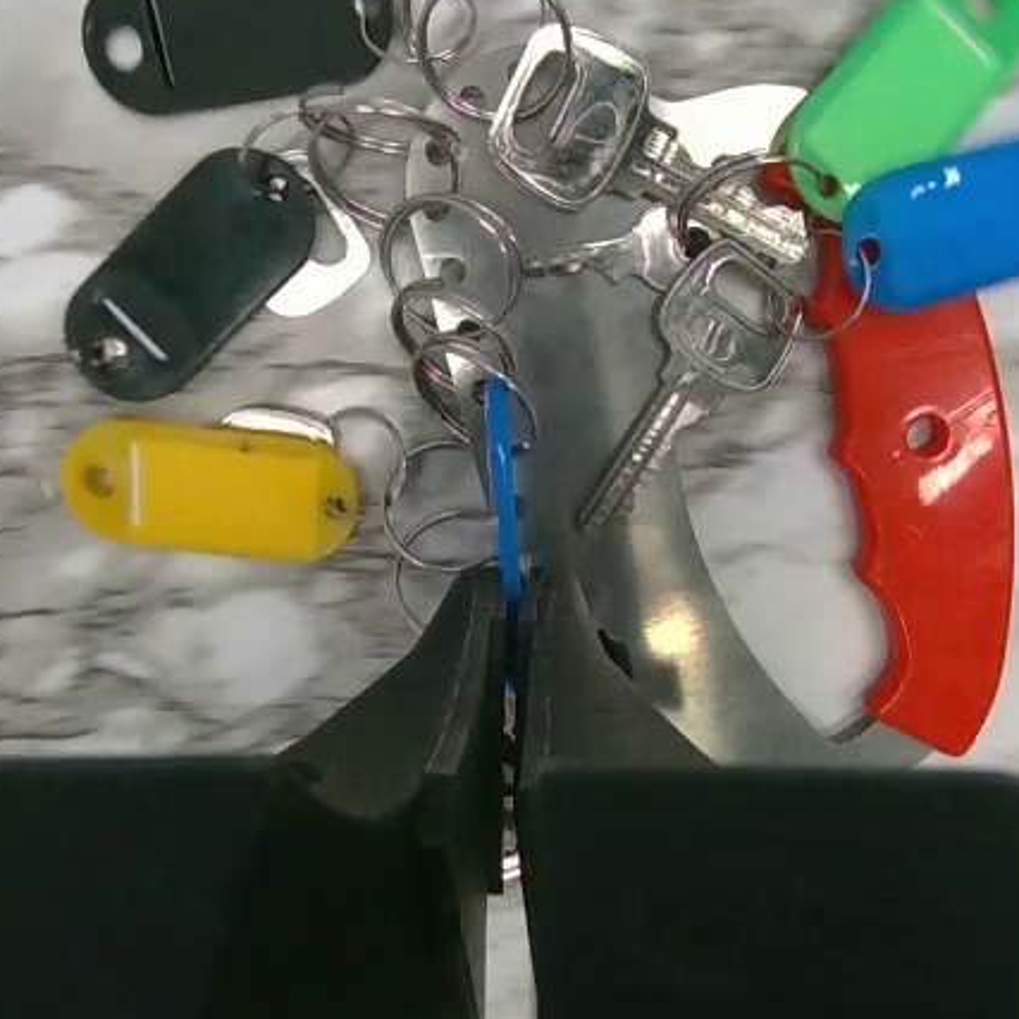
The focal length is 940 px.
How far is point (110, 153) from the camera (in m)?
0.151
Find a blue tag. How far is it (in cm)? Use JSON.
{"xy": [989, 215], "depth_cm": 14.3}
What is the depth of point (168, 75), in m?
0.146
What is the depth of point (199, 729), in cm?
17.1
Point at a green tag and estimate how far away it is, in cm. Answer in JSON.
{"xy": [946, 44], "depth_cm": 14.4}
